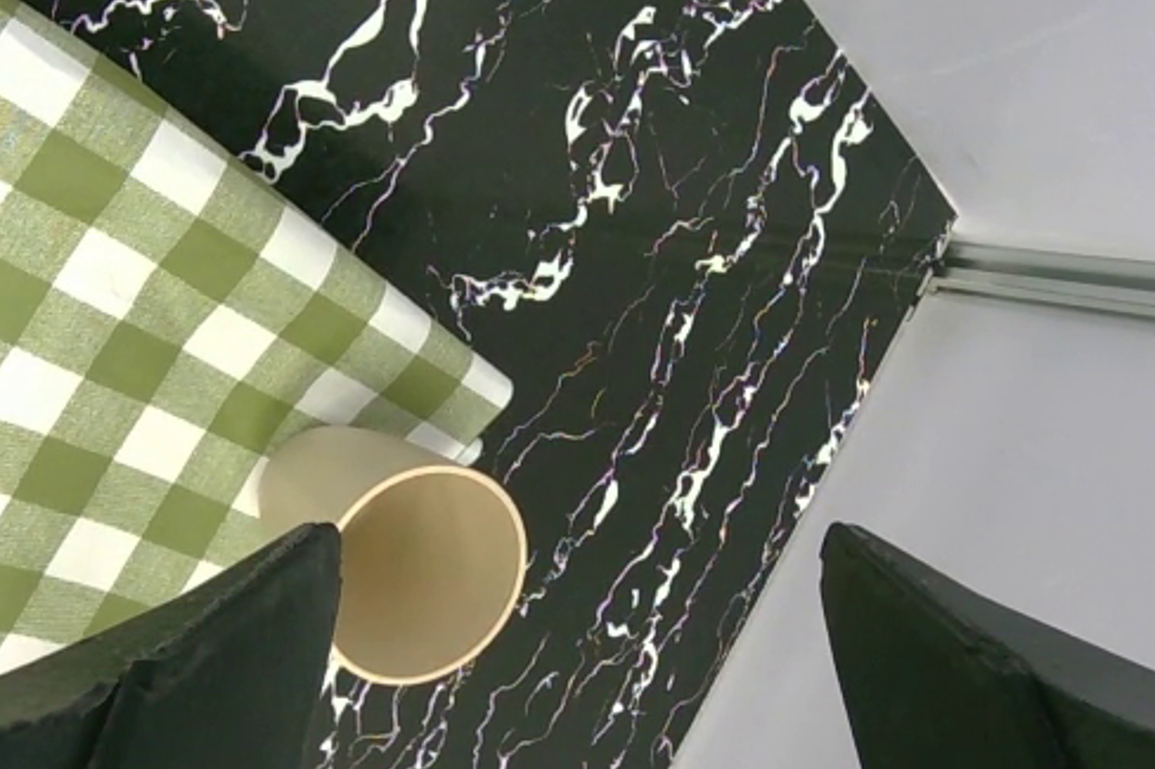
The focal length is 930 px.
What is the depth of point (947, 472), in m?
0.595
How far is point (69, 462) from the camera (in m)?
0.332
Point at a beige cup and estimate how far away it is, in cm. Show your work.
Location: (431, 533)
Endpoints: (340, 425), (469, 660)
Size in pixels = √((469 − 340)² + (660 − 425)²) = 268 px
Physical size ≈ 10.4 cm
Distance = focal length × physical size / size in pixels = 930 × 10.4 / 268 = 36.1 cm
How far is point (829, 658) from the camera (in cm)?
58.4
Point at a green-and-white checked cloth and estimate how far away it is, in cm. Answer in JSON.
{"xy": [81, 315], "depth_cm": 32.0}
